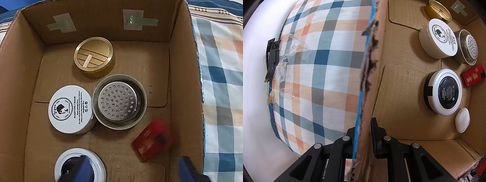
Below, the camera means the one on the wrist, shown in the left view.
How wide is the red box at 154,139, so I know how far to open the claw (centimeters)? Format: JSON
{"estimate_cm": 4.0}
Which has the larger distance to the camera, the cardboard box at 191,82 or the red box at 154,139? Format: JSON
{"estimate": "red box"}
